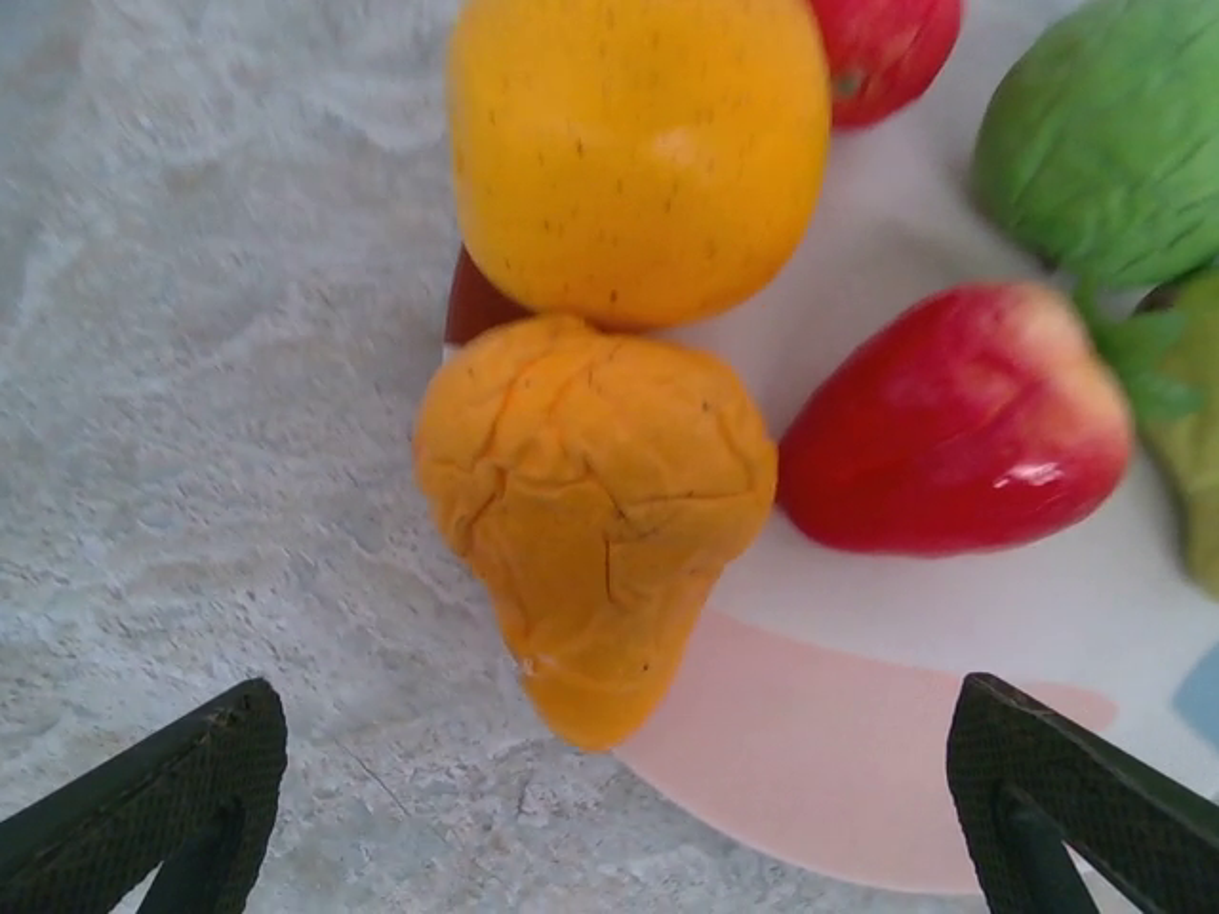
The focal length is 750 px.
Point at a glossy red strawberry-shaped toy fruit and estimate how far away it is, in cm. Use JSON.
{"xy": [953, 419], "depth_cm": 15.2}
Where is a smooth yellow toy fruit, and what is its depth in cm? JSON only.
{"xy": [639, 153], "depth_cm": 12.3}
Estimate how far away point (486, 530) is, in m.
0.127
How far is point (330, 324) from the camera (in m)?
0.185
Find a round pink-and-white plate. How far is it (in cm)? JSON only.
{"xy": [859, 781], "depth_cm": 17.7}
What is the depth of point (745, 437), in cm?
13.0
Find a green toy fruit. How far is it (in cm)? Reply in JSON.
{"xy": [1115, 132], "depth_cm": 16.3}
